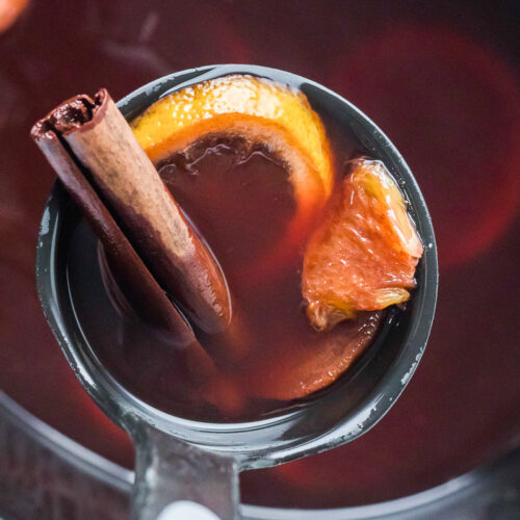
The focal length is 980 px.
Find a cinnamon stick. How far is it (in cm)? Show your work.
Pixel: (137, 204)
Opposite edges: (65, 102), (225, 325)
Span in the image = √((225 - 65)² + (325 - 102)²) = 274 px
Physical span ≈ 5.8 cm
Depth = focal length · physical span / span in the image = 980 · 5.8 / 274 = 20.7 cm
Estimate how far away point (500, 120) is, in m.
0.300
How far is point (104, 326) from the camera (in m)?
0.240
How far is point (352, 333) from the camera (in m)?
0.240
